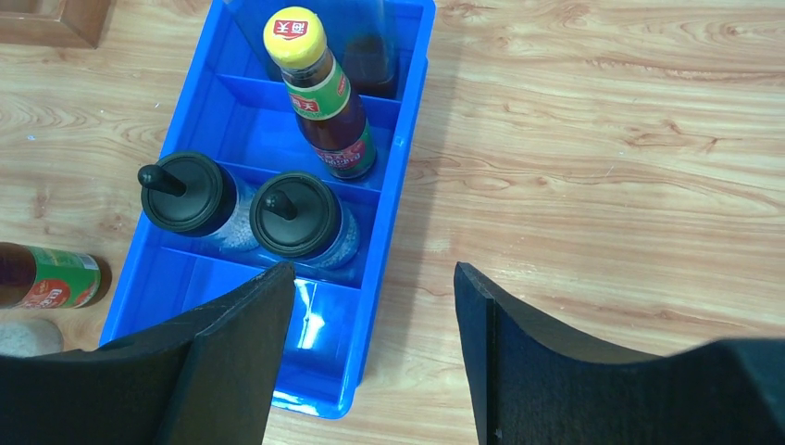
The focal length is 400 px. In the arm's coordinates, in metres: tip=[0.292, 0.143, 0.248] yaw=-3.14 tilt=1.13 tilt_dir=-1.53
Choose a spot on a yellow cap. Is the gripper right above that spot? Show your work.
Yellow cap: pixel (295, 39)
Spot straight below the gripper: (403, 304)
Offset right in the image ≈ -0.048 m
Offset up in the image ≈ 0.129 m
Image right, in the arm's axes = (cos(yaw), sin(yaw)) = (cos(-3.14), sin(-3.14)) = (-1.000, -0.002)
Image up, in the arm's axes = (-sin(yaw), cos(yaw)) = (0.002, -1.000)
Move = offset right * image right + offset up * image up = -0.048 * (-1.000, -0.002) + 0.129 * (0.002, -1.000) = (0.048, -0.129) m
New position = tip + move = (0.292, 0.143) + (0.048, -0.129) = (0.340, 0.014) m
Length of the move = sqrt(0.048^2 + (-0.129)^2) = 0.138 m
Lined up (within 0.02 m)? 0.138 >= 0.02, so no
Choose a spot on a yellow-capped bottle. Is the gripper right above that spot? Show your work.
Yellow-capped bottle: pixel (322, 95)
Spot straight below the gripper: (403, 304)
Offset right in the image ≈ -0.043 m
Offset up in the image ≈ 0.121 m
Image right, in the arm's axes = (cos(yaw), sin(yaw)) = (cos(-3.14), sin(-3.14)) = (-1.000, -0.002)
Image up, in the arm's axes = (-sin(yaw), cos(yaw)) = (0.002, -1.000)
Move = offset right * image right + offset up * image up = -0.043 * (-1.000, -0.002) + 0.121 * (0.002, -1.000) = (0.043, -0.121) m
New position = tip + move = (0.292, 0.143) + (0.043, -0.121) = (0.335, 0.022) m
Length of the move = sqrt(0.043^2 + (-0.121)^2) = 0.128 m
Lined up (within 0.02 m)? 0.128 >= 0.02, so no
